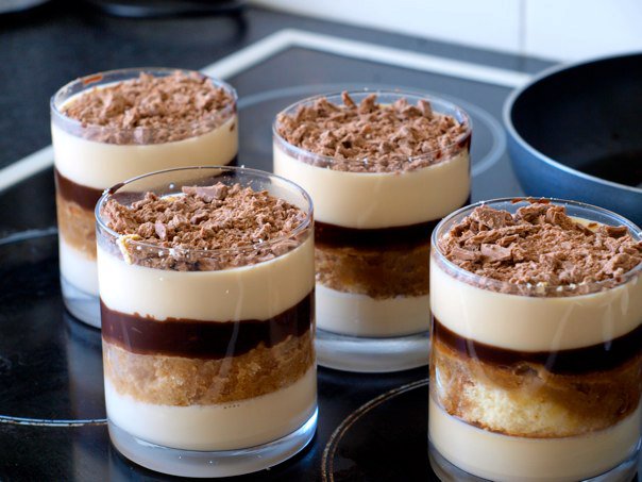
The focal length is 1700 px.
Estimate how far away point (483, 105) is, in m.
0.968
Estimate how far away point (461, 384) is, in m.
0.619
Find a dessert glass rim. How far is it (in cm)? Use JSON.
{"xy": [208, 251], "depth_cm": 61.6}
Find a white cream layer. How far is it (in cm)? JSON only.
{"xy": [208, 288], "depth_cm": 61.6}
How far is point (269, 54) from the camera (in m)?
1.050
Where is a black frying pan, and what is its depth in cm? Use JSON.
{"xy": [580, 134], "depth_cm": 87.7}
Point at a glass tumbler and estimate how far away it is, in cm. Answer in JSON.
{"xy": [208, 339], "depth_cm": 62.2}
